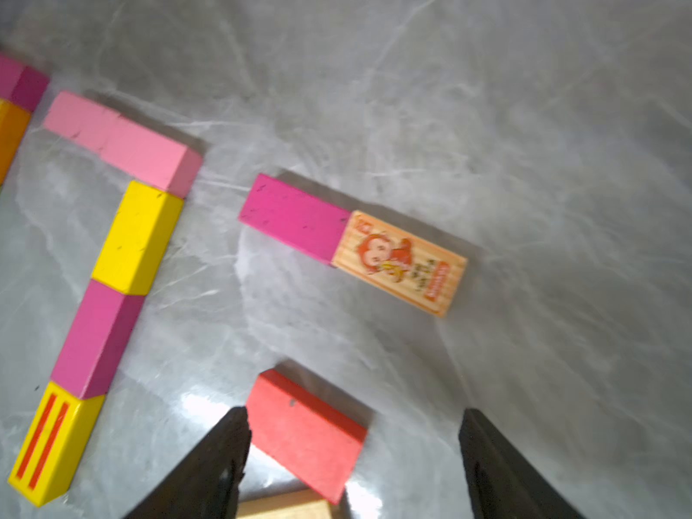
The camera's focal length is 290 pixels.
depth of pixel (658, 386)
124 mm

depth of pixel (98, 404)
180 mm

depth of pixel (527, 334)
138 mm

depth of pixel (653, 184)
135 mm

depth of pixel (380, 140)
169 mm

